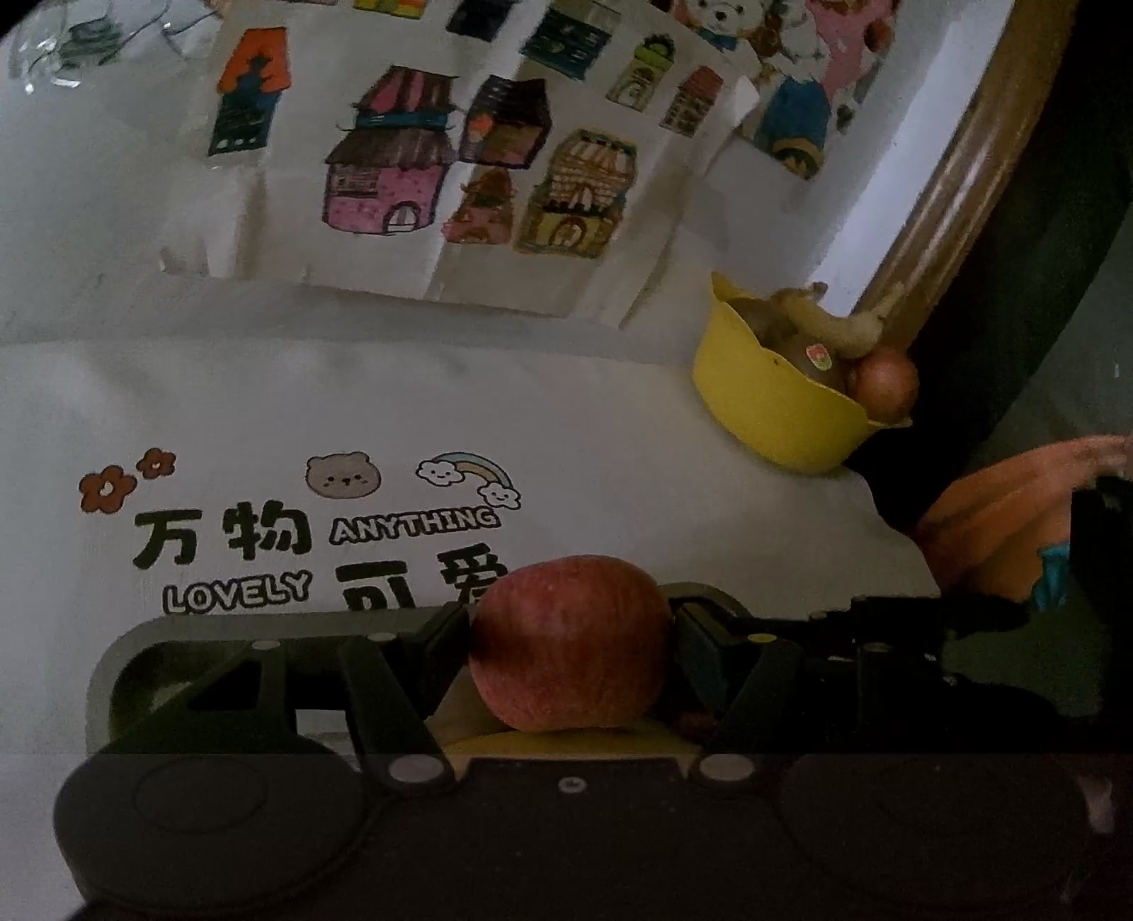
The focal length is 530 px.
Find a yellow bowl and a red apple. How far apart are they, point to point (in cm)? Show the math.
Yellow bowl: at (788, 417), depth: about 38.7 cm
Red apple: at (568, 637), depth: about 14.4 cm
Difference across the image: about 19.5 cm
Depth difference = 38.7 - 14.4 = 24.3 cm
Straight-line distance = sqrt(difference across the image^2 + depth difference^2) = sqrt(19.5^2 + 24.3^2) = 31.2 cm
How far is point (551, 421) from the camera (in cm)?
36.1
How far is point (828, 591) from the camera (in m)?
0.347
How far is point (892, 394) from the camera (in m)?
0.363
